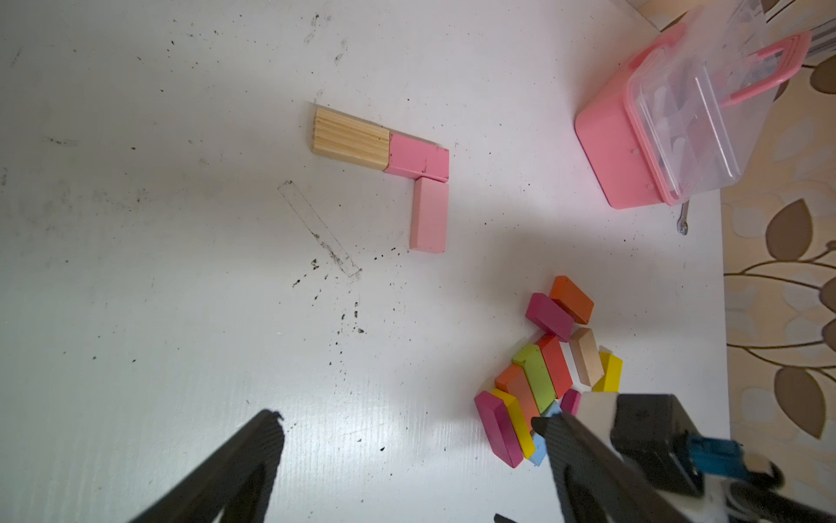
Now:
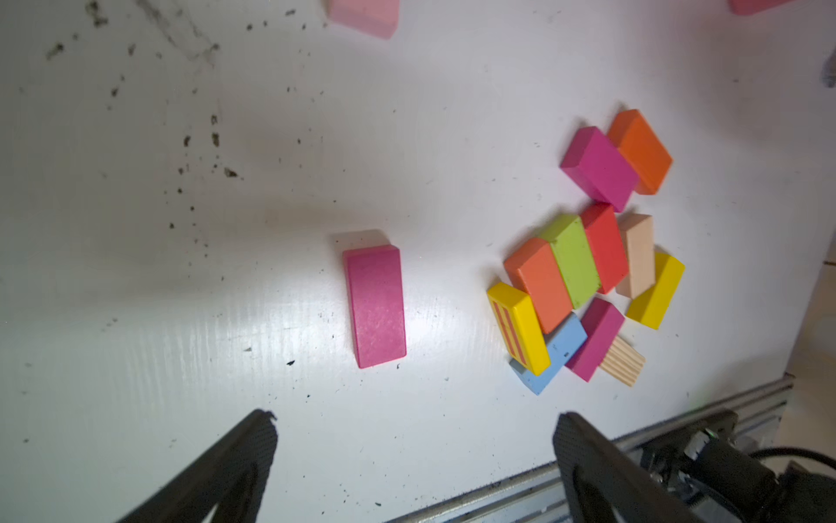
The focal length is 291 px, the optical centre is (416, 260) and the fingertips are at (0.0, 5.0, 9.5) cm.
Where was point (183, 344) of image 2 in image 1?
[326, 438]
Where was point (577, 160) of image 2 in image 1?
[532, 311]
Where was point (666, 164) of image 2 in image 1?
[590, 305]
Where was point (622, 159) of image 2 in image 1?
[560, 306]
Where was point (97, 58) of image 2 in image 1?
[312, 283]
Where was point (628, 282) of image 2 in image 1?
[586, 375]
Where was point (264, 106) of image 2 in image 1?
[379, 294]
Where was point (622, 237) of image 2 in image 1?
[575, 346]
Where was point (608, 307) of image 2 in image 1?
[576, 395]
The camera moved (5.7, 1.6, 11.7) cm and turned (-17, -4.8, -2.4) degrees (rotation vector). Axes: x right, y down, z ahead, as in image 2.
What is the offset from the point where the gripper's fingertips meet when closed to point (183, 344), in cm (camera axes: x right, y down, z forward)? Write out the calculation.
In image 1: (326, 438)
Lens distortion: small
Corrected for the turn = (326, 438) rotated by (17, 4.8, 2.4) degrees = (356, 330)
Parallax in x = 356 - 183 = 173 px
Pixels from centre = 356 - 416 = -60 px
Depth = (focal length * move right - pixels from centre * move ahead) / parallax = (291 * 5.7 - (-60) * 11.7) / 173 = (1658.7 - (-702)) / 173 = 2360.7 / 173 = 13.6 cm
Right of the camera ~ -10.9 cm
Down from the camera ~ 3.7 cm
From the fingertips = (right, down, depth) - fingertips = (-10.9, 3.7, 13.6) - (0.0, 5.0, 9.5) = (-10.9, -1.3, 4.1) cm
Between the fingers? no
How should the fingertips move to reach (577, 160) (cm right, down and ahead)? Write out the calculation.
In image 1: (532, 311)
Lens distortion: small, but non-square pixels can throw off triangulation
Depth ~ 19.1 cm
Right of the camera ~ 10.5 cm
Down from the camera ~ -6.1 cm
From the fingertips = (right, down, depth) - fingertips = (10.5, -6.1, 19.1) - (0.0, 5.0, 9.5) = (10.5, -11.1, 9.6) cm
Between the fingers? no
